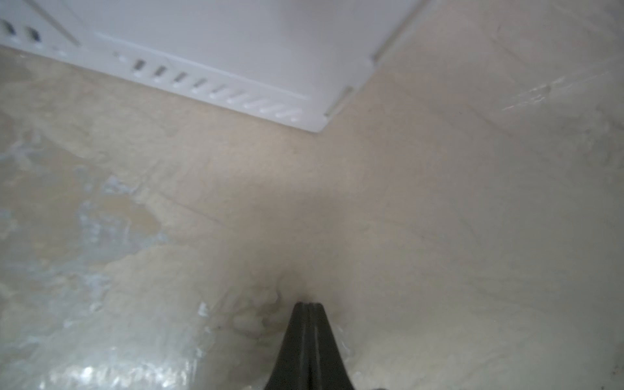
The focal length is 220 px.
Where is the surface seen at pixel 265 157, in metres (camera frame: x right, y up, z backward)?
(-0.019, 0.015, -0.098)

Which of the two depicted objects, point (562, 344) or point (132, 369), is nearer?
point (132, 369)

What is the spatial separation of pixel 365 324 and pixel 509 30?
179 mm

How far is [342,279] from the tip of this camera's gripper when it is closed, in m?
0.02

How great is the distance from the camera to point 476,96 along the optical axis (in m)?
0.12

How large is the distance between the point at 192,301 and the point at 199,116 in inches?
2.82

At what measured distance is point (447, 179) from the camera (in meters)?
0.12

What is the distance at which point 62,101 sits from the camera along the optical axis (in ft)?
0.27

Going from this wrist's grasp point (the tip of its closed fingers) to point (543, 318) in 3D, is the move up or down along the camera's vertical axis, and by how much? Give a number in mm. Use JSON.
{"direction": "down", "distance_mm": 20}

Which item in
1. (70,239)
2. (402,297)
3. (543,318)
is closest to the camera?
(70,239)

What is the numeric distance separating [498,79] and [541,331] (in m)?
0.14

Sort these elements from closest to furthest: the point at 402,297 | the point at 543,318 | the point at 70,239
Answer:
the point at 70,239 → the point at 402,297 → the point at 543,318

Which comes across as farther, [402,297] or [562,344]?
[562,344]

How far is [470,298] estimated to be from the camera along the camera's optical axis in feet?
0.40

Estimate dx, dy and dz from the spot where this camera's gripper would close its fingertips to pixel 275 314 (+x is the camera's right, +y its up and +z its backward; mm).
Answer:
(-16, 0, -2)

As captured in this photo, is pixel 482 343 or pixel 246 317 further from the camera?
pixel 482 343

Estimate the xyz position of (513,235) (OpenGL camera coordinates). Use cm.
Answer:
(12.1, -2.3, -12.9)

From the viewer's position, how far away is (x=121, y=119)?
0.281 feet

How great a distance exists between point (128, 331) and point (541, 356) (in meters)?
0.22

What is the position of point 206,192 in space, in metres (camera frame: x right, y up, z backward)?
(-0.043, 0.001, -0.092)

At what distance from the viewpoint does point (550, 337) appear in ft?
0.44

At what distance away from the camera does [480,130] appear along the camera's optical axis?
125mm

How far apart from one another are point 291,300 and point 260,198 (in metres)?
0.04

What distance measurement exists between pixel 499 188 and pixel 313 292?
121 millimetres

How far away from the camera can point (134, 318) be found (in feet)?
0.28

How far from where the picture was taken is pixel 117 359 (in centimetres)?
8.4

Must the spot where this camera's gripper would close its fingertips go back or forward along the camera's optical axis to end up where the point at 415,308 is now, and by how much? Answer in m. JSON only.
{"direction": "forward", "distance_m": 0.018}
